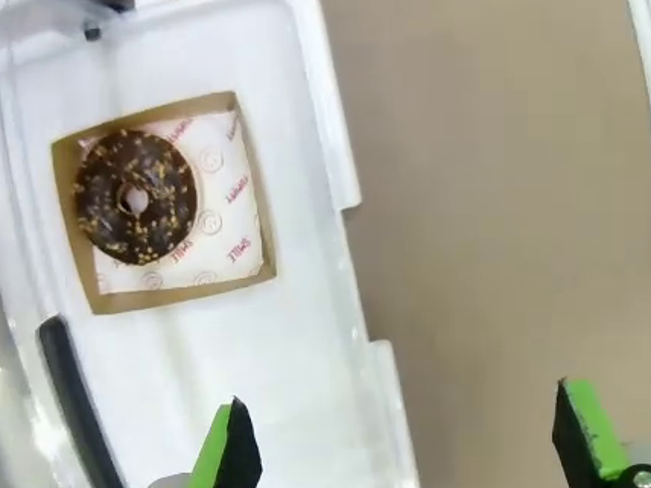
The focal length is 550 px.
Give the 3D distance separating the chocolate donut located at (137, 193) and pixel (263, 452). In millimetres, please.
222 mm
The chocolate donut located at (137, 193) is less than 200 mm from camera, true? True or false?
false
what depth is pixel (14, 446) at
In millimetres, please.
398 mm
